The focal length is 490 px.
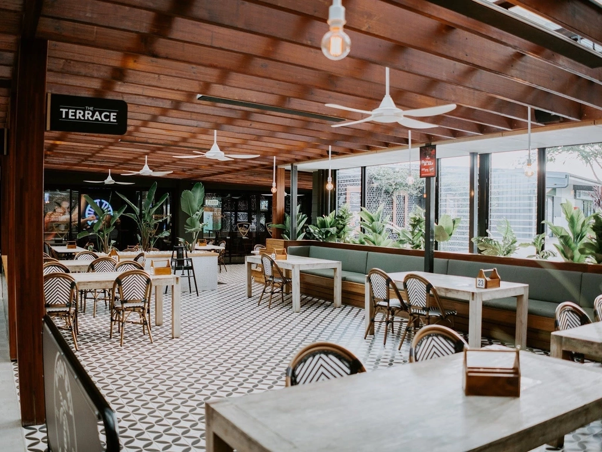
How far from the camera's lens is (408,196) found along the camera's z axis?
1246 centimetres

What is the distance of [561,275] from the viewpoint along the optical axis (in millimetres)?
6496

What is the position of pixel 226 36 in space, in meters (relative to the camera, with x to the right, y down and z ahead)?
(-0.59, -1.49, 3.89)

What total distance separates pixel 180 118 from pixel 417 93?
127 inches

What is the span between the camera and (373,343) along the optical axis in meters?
6.31

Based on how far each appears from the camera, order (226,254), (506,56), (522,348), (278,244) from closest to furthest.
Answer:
(506,56) → (522,348) → (278,244) → (226,254)

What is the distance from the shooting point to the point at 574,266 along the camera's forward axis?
644 centimetres

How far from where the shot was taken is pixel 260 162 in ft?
39.0

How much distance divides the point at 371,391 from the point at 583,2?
3.20m

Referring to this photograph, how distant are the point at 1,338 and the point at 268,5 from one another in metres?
5.84

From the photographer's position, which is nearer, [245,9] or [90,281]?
[245,9]

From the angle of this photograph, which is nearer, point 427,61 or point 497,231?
point 427,61

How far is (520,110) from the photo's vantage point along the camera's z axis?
6.59m

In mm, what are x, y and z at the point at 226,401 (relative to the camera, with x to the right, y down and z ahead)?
(-328, 767, 2164)

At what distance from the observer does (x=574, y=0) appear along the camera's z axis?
350cm

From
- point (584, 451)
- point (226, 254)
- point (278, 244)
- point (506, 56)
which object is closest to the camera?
point (584, 451)

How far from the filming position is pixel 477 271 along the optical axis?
7.53 m

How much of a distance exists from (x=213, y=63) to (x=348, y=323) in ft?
14.9

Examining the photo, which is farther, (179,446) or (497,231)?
(497,231)

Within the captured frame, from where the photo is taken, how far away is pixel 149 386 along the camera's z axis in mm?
4656

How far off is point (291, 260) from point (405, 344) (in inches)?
130

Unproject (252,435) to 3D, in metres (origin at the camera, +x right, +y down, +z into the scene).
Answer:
(-0.18, 0.77, 1.81)

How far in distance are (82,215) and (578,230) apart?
13361 millimetres
